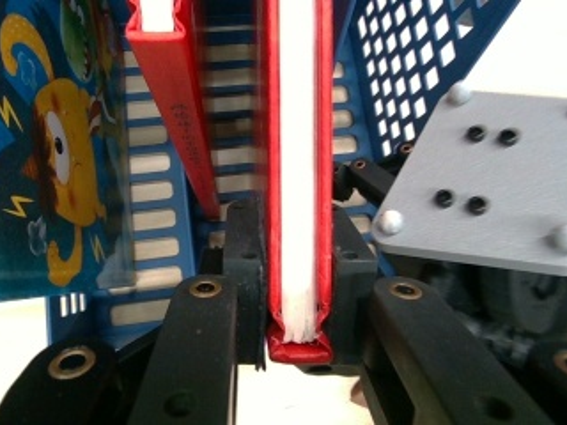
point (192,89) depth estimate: 8.4 cm
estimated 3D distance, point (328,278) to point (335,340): 1.4 cm
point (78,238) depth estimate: 19.4 cm
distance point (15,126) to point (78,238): 7.0 cm
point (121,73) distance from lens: 30.6 cm
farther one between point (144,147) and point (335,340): Point (144,147)
